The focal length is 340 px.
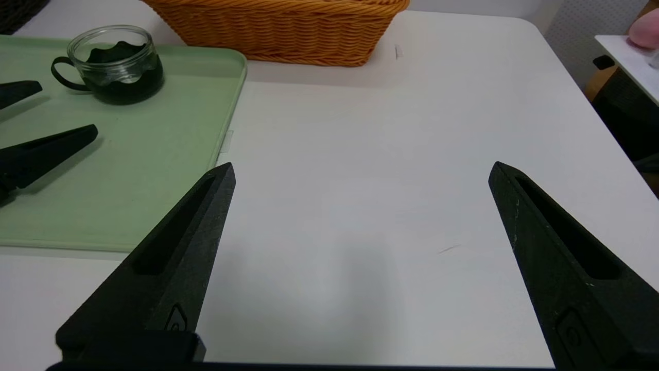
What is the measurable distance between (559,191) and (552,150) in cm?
5.6

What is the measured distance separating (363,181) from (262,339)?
15.3 cm

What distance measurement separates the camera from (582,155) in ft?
1.100

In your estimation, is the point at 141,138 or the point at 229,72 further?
the point at 229,72

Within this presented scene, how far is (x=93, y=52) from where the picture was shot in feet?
1.098

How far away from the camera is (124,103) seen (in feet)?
1.137

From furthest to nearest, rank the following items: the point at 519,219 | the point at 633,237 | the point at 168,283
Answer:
the point at 633,237 > the point at 519,219 > the point at 168,283

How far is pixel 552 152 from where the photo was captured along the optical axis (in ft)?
1.105

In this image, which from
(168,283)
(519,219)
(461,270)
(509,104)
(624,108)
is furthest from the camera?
(624,108)

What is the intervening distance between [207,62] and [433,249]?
1.096 ft

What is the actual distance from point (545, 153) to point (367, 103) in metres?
0.189

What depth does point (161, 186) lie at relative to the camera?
0.283m

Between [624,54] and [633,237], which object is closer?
[633,237]

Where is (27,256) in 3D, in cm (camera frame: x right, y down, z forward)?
(-21.9, 4.8, 23.8)

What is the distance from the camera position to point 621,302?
2.71 inches

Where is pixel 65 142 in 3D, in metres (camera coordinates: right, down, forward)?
(-0.224, -0.039, 0.278)

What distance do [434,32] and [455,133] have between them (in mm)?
216

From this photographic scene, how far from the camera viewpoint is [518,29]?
0.498 metres

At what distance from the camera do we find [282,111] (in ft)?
1.166

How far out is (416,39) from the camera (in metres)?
0.467

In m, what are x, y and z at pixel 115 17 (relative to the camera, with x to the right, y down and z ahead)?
(-0.307, -0.243, 0.469)

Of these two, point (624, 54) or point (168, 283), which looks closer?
point (168, 283)

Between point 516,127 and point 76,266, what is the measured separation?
1.366 feet
